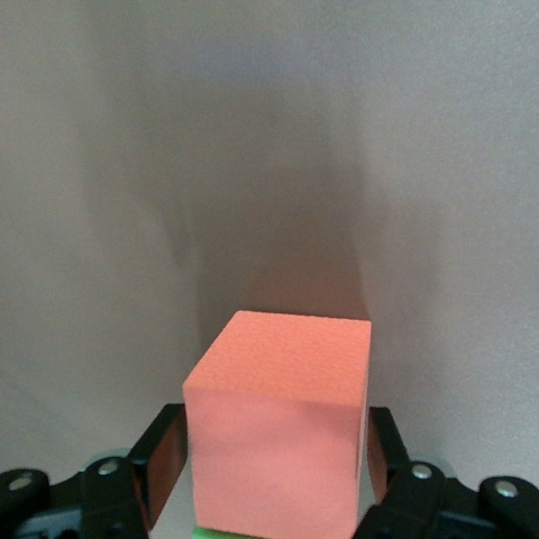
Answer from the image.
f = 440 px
Right now, the block at (274,395) is 0.040 m from the gripper tips.
